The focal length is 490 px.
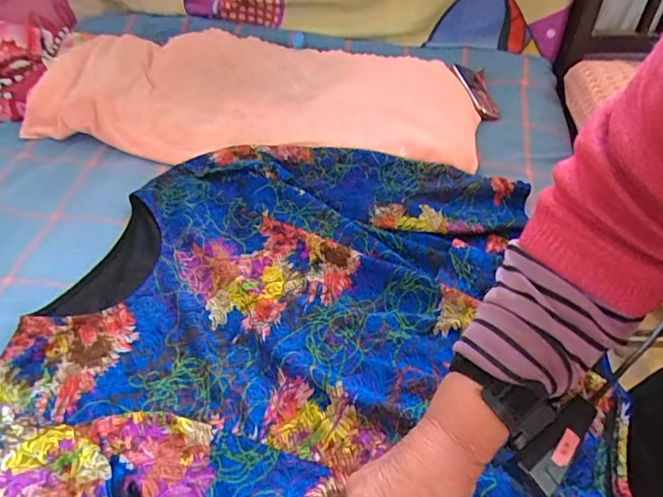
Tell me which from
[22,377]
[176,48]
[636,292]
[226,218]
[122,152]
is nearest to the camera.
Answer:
[636,292]

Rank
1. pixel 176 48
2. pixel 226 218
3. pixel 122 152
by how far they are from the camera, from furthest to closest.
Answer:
pixel 176 48
pixel 122 152
pixel 226 218

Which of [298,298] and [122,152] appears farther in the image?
[122,152]

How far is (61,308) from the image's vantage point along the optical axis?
20.80 inches

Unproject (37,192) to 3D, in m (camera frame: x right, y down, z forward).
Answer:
(-0.392, -0.075, 0.653)

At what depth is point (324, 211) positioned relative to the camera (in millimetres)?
589

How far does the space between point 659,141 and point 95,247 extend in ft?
1.876

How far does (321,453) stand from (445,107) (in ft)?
1.772

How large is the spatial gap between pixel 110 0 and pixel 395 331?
841 millimetres

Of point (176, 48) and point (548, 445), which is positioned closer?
point (548, 445)

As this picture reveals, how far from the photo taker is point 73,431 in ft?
1.417

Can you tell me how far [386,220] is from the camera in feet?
1.975

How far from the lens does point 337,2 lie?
0.857 meters

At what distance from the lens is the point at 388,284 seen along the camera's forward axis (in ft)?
1.761

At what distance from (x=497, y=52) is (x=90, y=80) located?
0.666 m

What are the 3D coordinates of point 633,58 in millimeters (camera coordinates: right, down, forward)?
(480, -303, 777)

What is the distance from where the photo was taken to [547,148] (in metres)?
0.734

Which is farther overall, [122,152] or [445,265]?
[122,152]

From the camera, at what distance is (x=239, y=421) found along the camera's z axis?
0.448 m

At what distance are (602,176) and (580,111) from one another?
0.527m

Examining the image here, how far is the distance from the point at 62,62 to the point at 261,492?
722 millimetres

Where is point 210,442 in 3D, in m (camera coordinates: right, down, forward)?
(-0.108, 0.175, 0.440)

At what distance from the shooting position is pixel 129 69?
2.496 feet
